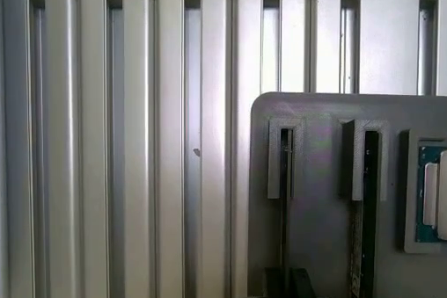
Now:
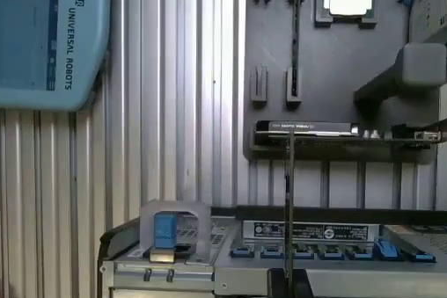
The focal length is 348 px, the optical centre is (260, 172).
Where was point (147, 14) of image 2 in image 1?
[50, 207]
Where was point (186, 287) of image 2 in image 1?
out of view
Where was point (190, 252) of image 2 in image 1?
out of view
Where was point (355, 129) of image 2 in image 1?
out of view
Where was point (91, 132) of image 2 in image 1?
out of view
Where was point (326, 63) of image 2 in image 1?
out of view
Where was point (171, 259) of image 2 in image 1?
out of view
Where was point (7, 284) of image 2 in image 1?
out of view
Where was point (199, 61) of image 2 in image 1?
out of view
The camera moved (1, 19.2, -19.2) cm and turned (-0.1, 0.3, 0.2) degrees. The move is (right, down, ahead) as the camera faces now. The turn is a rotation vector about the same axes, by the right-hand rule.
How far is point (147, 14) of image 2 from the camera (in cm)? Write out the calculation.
Match in image 1: (50, 207)
Lens distortion: small
Corrected for the turn = (50, 207) rotated by (0.1, -0.3, -0.2) degrees = (48, 207)
Shift in y = 207 - 14 = 193 px
Pixels from centre = 207 - 172 = 35 px
Depth = (focal length · move down - pixels from centre · move ahead) / shift = (348 · 19.2 - 35 · (-19.2)) / 193 = (6681.6 - (-672)) / 193 = 7353.6 / 193 = 38.1 cm
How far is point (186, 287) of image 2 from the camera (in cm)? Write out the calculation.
Match in image 1: out of view, so can't triangulate
Depth by eye ≈ 21.4 cm
